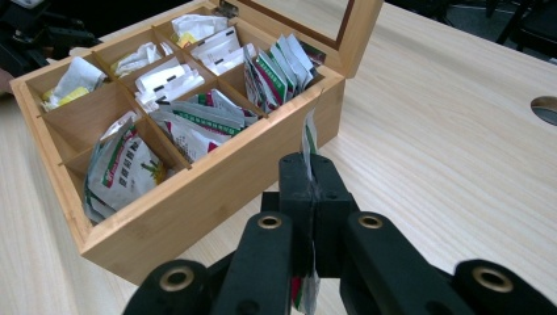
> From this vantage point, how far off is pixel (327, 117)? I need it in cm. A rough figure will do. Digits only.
27
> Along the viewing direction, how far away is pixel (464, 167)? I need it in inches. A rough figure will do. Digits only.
11
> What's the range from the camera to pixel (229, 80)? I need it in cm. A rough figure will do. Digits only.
26
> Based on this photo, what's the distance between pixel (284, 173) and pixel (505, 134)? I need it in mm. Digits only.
304
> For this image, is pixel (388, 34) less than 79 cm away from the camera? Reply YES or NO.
YES
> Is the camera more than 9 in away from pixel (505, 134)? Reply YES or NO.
YES
